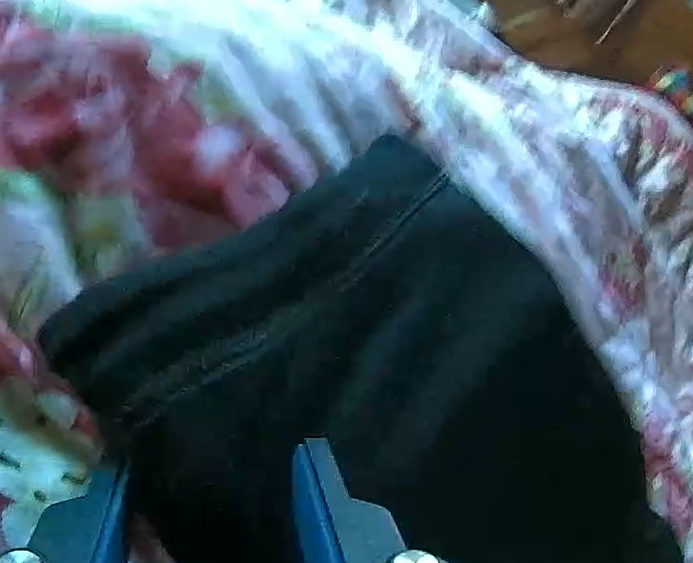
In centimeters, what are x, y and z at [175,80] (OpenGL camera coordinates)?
(-5.7, 7.0, -18.7)

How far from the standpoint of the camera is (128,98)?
172 mm

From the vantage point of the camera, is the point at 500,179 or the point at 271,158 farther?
the point at 500,179

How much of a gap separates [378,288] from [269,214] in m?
0.041

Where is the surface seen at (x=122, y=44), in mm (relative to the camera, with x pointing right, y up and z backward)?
(-73, 82, -176)

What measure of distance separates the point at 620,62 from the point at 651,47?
12.5 centimetres

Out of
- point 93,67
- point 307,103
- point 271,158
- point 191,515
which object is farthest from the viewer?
point 307,103

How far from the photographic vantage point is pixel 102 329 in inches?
5.11

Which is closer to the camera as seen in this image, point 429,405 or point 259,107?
point 429,405

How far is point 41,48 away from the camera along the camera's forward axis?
15.6 centimetres

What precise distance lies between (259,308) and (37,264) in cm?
6.0

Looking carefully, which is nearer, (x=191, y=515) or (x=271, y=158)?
(x=191, y=515)

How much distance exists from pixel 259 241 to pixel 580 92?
1.416 m

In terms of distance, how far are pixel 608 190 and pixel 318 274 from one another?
24.58 inches

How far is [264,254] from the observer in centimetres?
16.4

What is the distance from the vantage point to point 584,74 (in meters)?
1.680

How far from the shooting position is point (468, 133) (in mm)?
421

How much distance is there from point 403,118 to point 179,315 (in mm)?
201

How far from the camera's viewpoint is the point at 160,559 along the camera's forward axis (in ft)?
0.429

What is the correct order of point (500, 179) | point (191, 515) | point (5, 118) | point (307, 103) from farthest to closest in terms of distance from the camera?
point (500, 179) > point (307, 103) > point (5, 118) > point (191, 515)

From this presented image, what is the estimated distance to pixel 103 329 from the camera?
0.130 meters

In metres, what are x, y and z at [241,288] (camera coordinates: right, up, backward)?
(-0.028, -0.002, -0.152)

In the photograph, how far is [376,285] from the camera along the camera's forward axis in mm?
179
